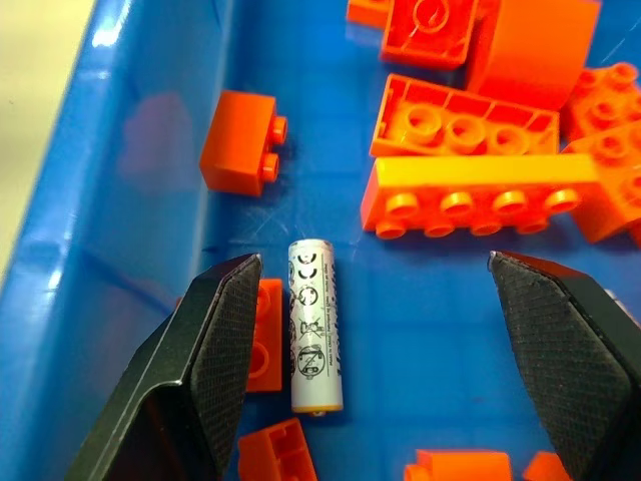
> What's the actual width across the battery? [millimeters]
13 mm
